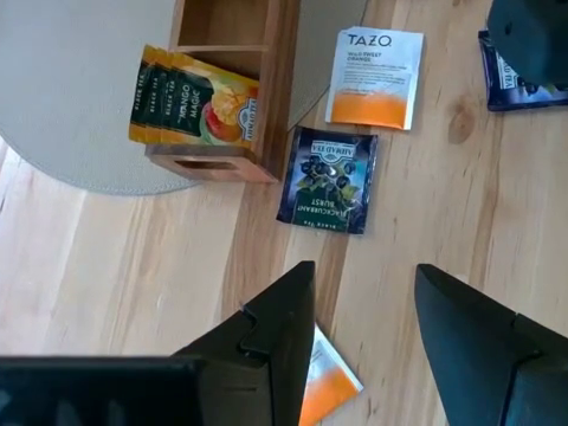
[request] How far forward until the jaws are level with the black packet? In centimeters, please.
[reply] 18.7
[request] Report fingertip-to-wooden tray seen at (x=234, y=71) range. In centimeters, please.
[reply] 22.2
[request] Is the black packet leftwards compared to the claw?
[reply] Yes.
